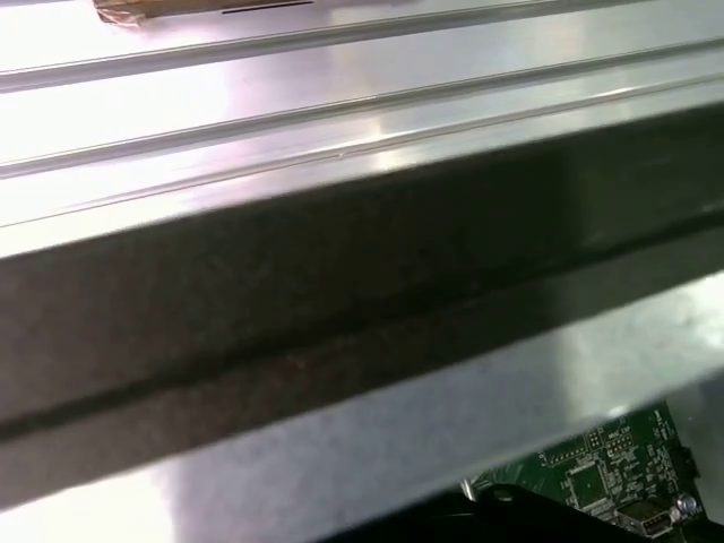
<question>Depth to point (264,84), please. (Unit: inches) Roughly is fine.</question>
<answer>8</answer>
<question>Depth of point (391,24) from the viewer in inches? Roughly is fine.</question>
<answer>9</answer>
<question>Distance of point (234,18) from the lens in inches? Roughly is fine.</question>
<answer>8</answer>
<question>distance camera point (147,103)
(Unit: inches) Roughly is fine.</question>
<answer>8</answer>
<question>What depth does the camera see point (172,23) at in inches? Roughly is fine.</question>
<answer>8</answer>
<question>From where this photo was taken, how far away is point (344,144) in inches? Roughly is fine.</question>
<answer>8</answer>
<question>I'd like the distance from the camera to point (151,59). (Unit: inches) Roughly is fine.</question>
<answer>8</answer>
